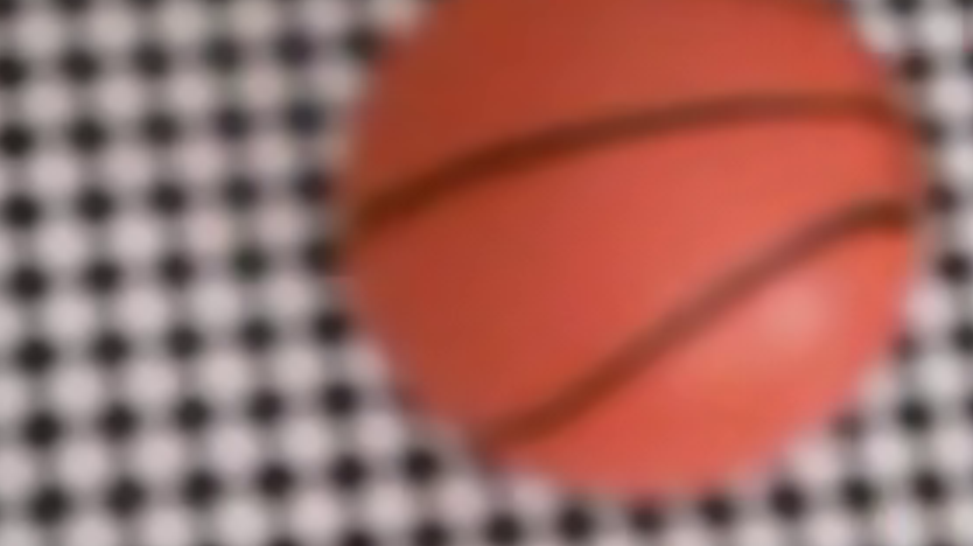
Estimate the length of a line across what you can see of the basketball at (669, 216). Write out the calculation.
True size ≈ 5.4 cm
Edge pixels: (350, 137), (910, 277)
Size in pixels = √((910 - 350)² + (277 - 137)²) = 577 px
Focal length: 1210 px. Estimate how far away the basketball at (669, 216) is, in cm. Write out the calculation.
Depth = focal length × true size / size in pixels = 1210 × 5.4 / 577 = 11.3 cm
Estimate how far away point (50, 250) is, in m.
0.15
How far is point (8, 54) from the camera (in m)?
0.16
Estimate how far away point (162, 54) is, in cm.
16.0
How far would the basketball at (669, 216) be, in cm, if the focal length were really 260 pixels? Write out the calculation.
Depth = focal length × true size / size in pixels = 260 × 5.4 / 577 = 2.4 cm
